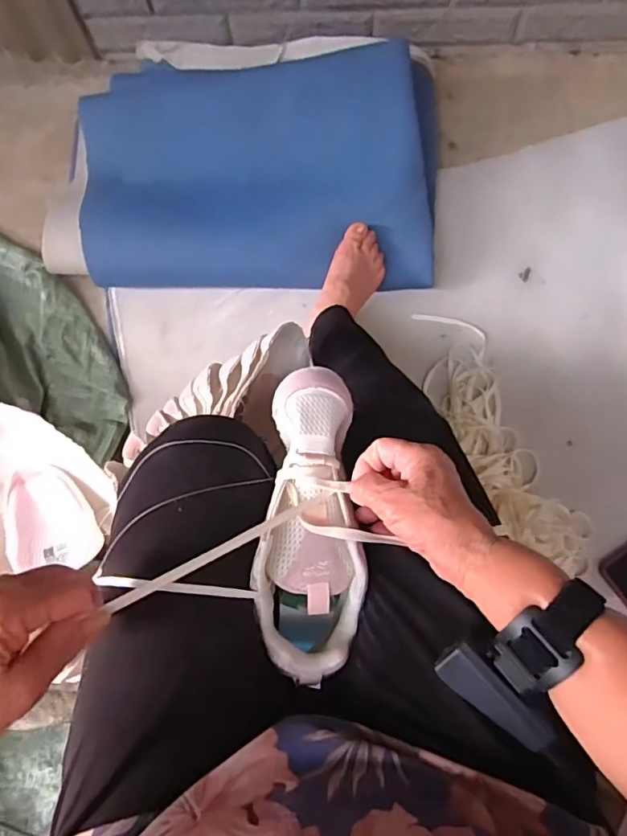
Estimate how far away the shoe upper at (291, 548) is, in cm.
40.4
